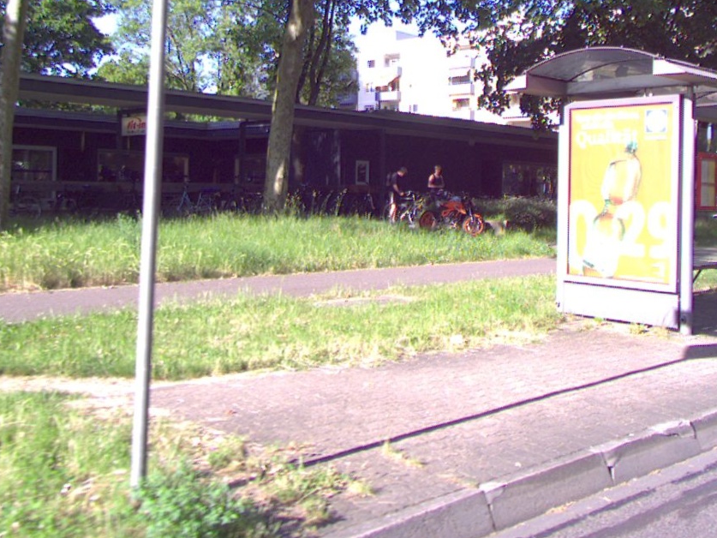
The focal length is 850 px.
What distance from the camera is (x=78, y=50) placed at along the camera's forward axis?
55.0 m

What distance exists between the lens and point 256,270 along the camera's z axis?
12050mm

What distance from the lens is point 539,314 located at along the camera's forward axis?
8.49 m

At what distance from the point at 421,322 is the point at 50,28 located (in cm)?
4790

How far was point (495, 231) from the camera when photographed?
61.9ft

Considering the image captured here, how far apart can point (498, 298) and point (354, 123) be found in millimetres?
21855

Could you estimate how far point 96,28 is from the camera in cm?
5165

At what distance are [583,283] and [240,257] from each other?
199 inches

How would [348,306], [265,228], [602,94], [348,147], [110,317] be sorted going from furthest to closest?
[348,147] → [265,228] → [602,94] → [348,306] → [110,317]

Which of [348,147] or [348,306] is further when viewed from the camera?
[348,147]

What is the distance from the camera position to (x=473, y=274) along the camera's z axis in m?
11.6

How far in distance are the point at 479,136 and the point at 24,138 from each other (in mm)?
18684

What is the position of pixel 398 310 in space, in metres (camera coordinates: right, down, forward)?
(0.39, 0.39, 8.47)

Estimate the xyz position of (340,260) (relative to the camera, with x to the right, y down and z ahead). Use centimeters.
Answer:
(-29, -15, 1326)

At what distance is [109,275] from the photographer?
10.6 m

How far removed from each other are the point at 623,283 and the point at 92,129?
30053 millimetres

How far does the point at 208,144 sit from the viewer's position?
39.2 metres

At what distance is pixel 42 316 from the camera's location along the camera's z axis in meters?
7.35

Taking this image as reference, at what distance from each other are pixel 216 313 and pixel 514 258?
8.64 meters

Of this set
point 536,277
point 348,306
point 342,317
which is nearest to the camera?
point 342,317

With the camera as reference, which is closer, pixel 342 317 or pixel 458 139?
pixel 342 317

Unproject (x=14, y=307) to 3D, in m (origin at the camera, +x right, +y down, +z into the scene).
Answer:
(-3.39, 0.37, 8.30)

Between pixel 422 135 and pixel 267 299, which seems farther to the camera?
pixel 422 135
